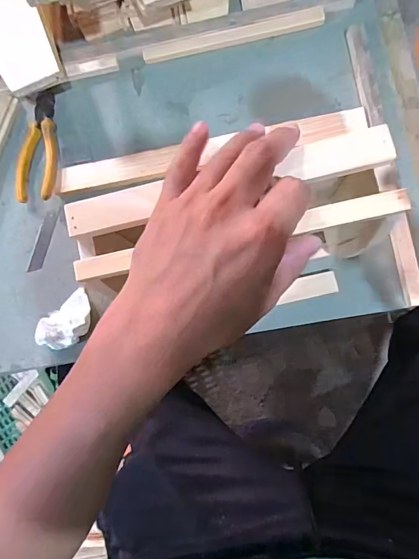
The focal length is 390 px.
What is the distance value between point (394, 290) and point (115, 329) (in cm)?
34.4

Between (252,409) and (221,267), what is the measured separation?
0.790m

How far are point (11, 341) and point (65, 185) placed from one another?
20.4 centimetres

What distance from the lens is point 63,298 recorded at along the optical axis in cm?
48.1

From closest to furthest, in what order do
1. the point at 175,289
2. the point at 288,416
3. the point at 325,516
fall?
the point at 175,289, the point at 325,516, the point at 288,416

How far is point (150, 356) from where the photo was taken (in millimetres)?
215

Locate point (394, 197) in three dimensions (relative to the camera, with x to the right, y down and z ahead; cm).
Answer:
(12.1, -5.3, 25.1)

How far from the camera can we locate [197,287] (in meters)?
0.208

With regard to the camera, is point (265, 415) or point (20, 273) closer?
point (20, 273)

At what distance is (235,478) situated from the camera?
0.427 m

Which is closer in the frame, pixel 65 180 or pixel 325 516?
pixel 325 516

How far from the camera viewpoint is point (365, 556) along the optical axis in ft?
1.259

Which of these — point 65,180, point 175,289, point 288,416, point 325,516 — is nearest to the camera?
point 175,289

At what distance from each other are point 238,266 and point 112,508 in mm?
376

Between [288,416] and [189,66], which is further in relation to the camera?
[288,416]

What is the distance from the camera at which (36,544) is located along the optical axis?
27.0 cm

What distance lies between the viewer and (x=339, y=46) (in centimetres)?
47.7

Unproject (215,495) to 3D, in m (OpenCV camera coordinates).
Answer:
(0.006, 0.232, 0.417)

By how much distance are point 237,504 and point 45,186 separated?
1.390ft

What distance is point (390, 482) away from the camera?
40.9 centimetres

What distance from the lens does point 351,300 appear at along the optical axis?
17.65 inches

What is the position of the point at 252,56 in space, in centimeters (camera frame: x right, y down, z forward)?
(5.3, -27.5, 47.1)

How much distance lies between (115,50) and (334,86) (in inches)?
11.00
